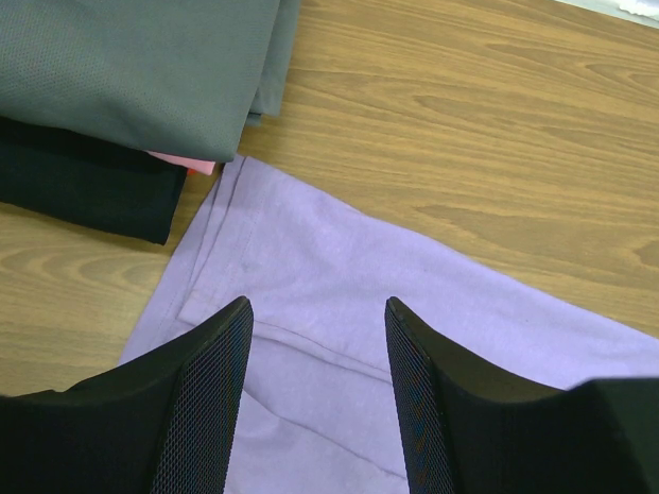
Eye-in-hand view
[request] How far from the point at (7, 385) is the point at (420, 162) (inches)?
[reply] 12.0 inches.
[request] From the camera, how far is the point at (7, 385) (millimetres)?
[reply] 237 millimetres.
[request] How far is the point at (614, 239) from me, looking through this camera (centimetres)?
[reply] 33.2 centimetres.
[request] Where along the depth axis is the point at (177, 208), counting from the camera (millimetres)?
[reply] 279 millimetres.
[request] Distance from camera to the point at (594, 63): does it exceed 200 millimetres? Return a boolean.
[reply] True
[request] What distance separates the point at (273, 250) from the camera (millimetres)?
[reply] 281 millimetres.
